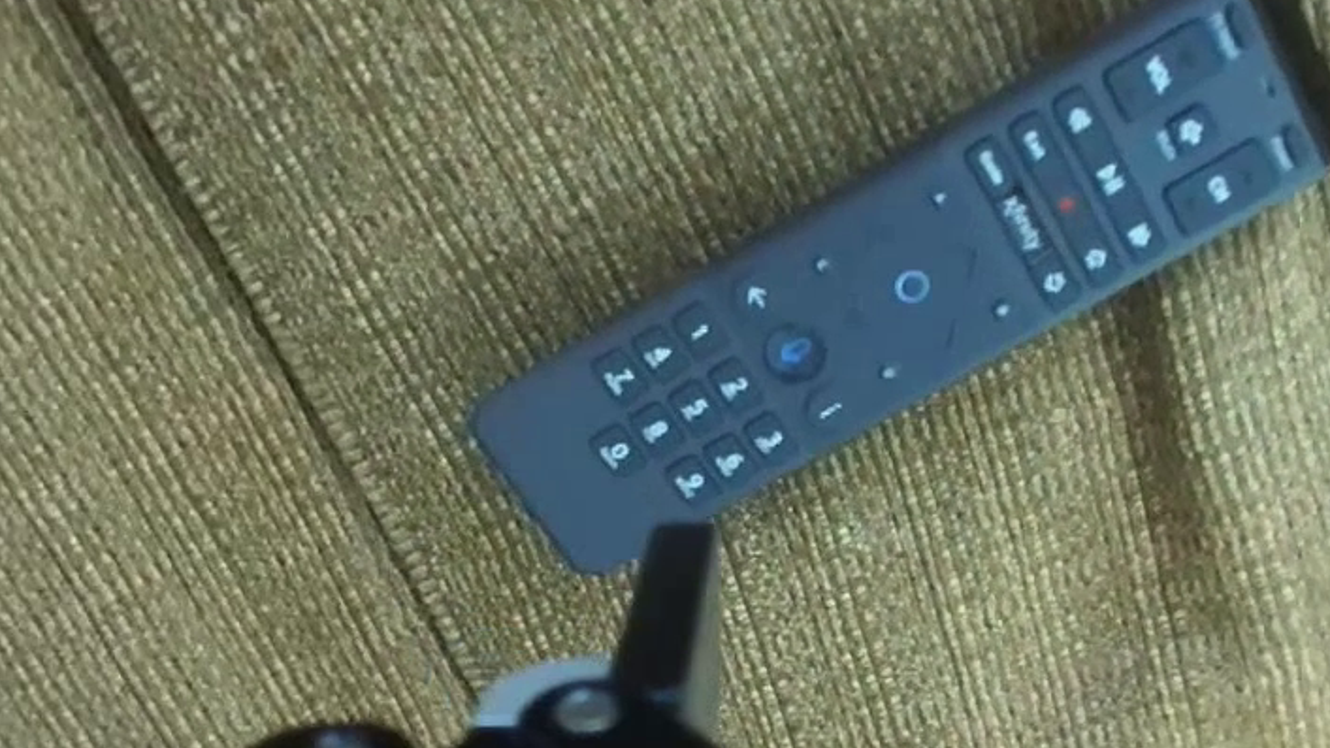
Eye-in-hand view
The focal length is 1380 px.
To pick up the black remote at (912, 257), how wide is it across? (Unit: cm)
4.4 cm

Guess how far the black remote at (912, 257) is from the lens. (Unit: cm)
26.6 cm

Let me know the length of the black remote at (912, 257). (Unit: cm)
17.8 cm

